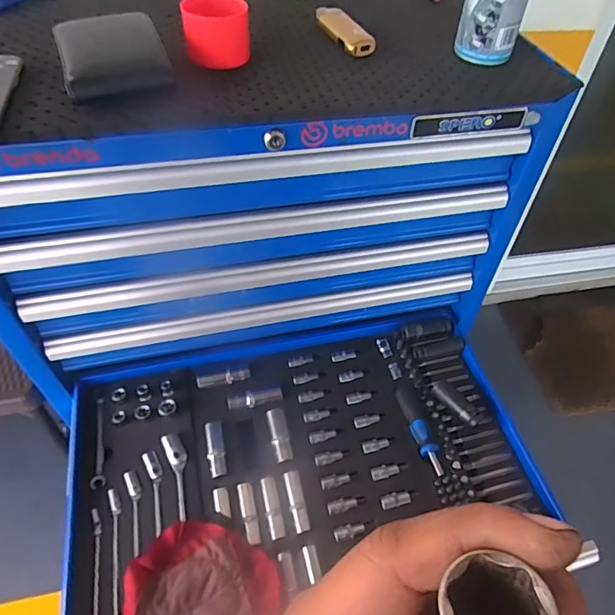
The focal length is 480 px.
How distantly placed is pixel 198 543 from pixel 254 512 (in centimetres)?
7.4

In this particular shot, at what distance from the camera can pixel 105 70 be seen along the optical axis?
0.43 m

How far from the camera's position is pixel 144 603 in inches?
20.63

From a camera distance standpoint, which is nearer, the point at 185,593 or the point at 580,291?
the point at 185,593

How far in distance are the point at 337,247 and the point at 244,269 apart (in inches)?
5.89

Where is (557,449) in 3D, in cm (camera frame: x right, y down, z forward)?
(73.6, 41.9, 135.7)

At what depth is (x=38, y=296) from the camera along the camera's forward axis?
1.934 ft

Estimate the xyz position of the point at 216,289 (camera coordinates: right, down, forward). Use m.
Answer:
(-0.141, -0.027, 0.753)

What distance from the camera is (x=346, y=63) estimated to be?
1.731 feet

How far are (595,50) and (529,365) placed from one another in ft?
2.91

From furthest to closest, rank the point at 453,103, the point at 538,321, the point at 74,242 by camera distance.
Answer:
the point at 538,321 > the point at 74,242 > the point at 453,103

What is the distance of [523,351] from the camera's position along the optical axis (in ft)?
4.99

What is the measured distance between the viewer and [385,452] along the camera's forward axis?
2.134 ft

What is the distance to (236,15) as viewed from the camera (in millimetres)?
489

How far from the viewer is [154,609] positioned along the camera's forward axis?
51.9 centimetres

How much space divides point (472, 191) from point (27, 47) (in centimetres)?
53.3

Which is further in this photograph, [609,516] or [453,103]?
[609,516]

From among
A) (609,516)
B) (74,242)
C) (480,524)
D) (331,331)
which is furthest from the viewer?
(609,516)

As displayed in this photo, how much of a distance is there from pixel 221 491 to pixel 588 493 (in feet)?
3.81

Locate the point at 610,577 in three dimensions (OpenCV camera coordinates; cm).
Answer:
(79.8, 70.9, 119.6)

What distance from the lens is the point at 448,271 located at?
74.0 cm

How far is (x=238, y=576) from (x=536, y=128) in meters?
0.61

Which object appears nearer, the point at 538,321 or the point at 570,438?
the point at 570,438
